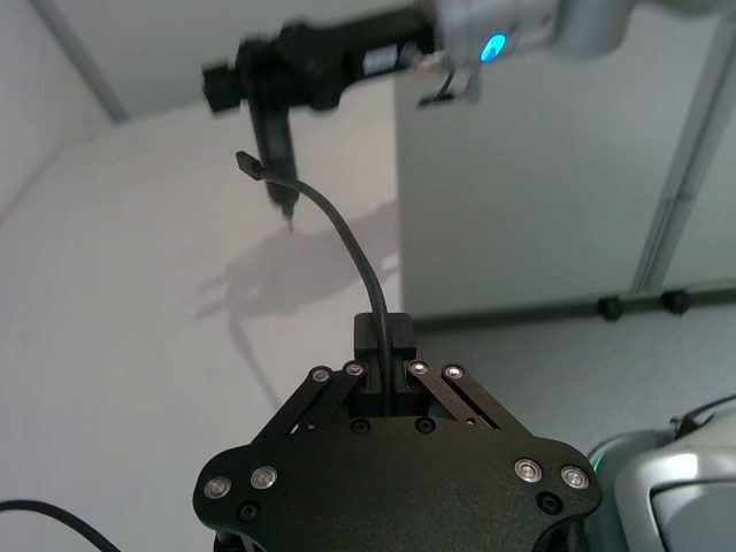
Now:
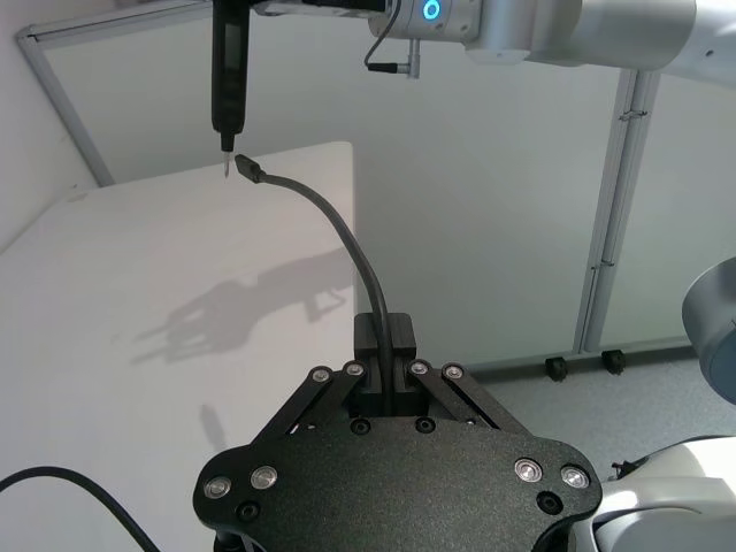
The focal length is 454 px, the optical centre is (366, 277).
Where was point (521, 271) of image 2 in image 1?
[581, 207]
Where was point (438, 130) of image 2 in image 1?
hidden
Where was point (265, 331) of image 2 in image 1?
[293, 314]
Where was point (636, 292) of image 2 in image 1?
[714, 229]
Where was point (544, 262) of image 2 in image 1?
[609, 196]
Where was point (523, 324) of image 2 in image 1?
[578, 263]
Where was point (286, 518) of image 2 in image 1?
on the gripper
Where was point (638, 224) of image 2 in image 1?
[731, 151]
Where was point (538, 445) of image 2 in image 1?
on the gripper
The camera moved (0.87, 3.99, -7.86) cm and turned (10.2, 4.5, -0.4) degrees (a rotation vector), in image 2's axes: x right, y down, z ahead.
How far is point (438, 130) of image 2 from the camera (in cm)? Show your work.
In image 1: hidden, so can't triangulate
Depth by eye ≈ 82.5 cm
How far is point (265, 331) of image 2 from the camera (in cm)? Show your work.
In image 1: (293, 314)
Lens distortion: small
With the camera's turn undone = (293, 314) rotated by (-10.2, -4.5, 0.4) degrees = (252, 398)
Parallax in y = 398 - 331 = 67 px
Pixels from centre = 398 - 277 = 121 px
Depth = (focal length × move down - pixels from centre × move ahead) / parallax = (454 × 3.99 - 121 × (-7.86)) / 67 = (1811.46 - (-951.06)) / 67 = 2762.52 / 67 = 41.2 cm
